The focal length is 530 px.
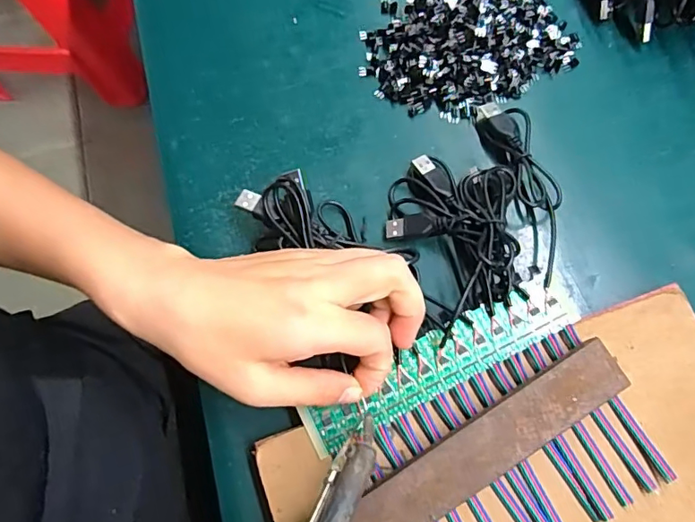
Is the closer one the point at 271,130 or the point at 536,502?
the point at 536,502

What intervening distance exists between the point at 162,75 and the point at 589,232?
0.303 m

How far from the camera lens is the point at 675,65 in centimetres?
35.7

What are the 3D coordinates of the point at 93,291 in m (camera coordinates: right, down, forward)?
(-0.120, 0.015, 0.261)

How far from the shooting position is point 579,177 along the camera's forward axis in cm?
34.0

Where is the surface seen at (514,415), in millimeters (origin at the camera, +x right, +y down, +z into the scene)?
(86, 79, 262)

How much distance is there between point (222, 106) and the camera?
1.199ft

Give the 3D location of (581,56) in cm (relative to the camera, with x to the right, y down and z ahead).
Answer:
(16.6, -14.4, 36.3)

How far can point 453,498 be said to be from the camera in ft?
0.835

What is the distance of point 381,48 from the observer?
1.211ft

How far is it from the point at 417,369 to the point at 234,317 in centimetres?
10.8

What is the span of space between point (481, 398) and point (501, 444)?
0.098 feet

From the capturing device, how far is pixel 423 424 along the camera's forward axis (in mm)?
281

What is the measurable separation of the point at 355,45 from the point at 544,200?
174 mm

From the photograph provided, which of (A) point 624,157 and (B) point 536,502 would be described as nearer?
(B) point 536,502

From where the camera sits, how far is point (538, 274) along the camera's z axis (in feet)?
0.980

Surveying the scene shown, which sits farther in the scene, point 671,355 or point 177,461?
point 177,461

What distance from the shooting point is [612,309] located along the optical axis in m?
0.295

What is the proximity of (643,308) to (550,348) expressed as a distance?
0.061m

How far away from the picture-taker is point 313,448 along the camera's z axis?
281 millimetres

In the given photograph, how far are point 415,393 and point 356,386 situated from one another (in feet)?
0.114

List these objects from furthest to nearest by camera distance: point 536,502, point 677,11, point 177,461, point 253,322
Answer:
point 177,461 > point 677,11 > point 536,502 > point 253,322

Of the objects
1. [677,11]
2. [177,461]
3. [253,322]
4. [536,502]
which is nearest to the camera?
[253,322]
